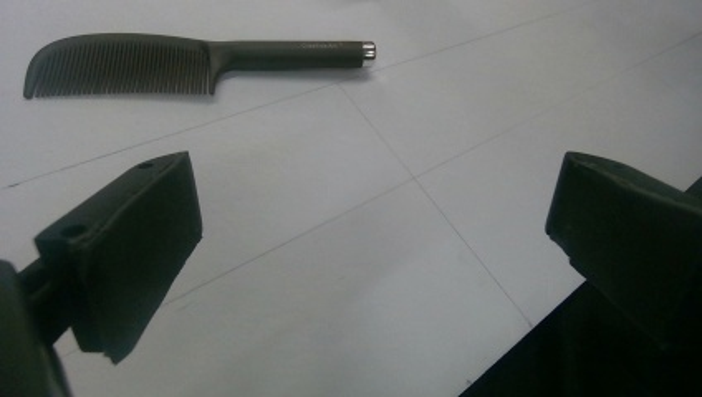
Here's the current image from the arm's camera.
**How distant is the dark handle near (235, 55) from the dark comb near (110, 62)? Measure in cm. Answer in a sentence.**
The straight-line distance between the dark comb near (110, 62) and the dark handle near (235, 55) is 7.7 centimetres.

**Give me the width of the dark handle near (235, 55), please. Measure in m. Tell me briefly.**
The dark handle near (235, 55) measures 0.018 metres across.

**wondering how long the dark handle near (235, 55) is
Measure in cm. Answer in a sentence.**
Along its longest axis, the dark handle near (235, 55) measures 11.3 centimetres.

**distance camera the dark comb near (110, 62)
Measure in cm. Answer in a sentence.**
Seen from the camera, the dark comb near (110, 62) lies at a depth of 22.4 centimetres.

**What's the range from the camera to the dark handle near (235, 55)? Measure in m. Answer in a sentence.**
Measured from the camera, the dark handle near (235, 55) is 0.241 metres away.

